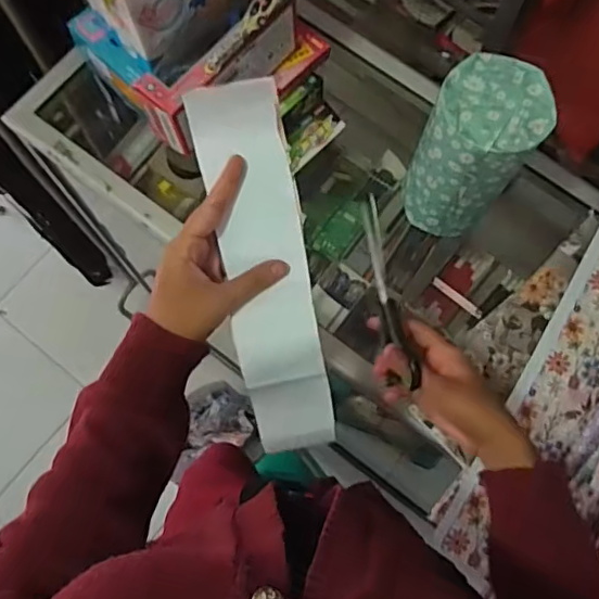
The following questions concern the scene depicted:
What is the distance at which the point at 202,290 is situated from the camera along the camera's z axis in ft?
1.407

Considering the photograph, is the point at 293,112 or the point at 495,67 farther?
the point at 293,112

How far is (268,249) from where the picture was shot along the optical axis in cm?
44.1

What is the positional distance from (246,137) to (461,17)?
1397 millimetres

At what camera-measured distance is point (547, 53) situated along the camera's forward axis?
4.128 feet

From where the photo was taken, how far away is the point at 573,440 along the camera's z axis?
0.670 m

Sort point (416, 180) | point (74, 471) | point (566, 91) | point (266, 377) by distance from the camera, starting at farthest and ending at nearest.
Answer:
point (566, 91)
point (416, 180)
point (266, 377)
point (74, 471)

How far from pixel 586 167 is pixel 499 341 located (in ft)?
2.781

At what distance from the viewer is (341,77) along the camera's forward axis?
68.38 inches

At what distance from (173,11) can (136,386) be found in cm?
43.7

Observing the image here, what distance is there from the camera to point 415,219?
2.436 ft

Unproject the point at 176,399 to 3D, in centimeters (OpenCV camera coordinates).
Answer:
(-8.8, 7.2, 44.4)

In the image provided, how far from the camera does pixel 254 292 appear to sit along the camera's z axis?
43.5 centimetres

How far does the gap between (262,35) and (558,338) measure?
45.6 centimetres

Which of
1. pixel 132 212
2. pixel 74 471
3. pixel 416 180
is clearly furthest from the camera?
pixel 132 212

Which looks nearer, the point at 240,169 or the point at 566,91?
the point at 240,169

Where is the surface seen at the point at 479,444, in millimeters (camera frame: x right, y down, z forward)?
(135, 109, 462)

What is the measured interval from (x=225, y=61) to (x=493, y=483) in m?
0.487

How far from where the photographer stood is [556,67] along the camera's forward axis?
50.03 inches

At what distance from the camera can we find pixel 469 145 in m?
0.568

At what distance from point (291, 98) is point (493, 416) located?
480mm

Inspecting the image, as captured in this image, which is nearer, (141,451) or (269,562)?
(269,562)

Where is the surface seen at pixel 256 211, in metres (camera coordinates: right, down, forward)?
(-0.030, -0.063, 0.441)
